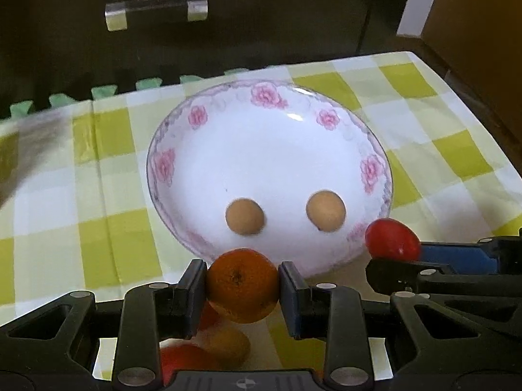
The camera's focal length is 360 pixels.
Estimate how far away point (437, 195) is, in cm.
29.4
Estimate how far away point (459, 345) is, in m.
0.063
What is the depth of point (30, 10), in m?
0.249
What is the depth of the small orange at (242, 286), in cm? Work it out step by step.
Physical span ≈ 3.1 cm
Endpoints: (242, 248), (242, 324)
Span in the image = 324 − 248 = 76 px
Depth = focal length × physical span ÷ span in the image = 360 × 3.1 ÷ 76 = 14.7 cm
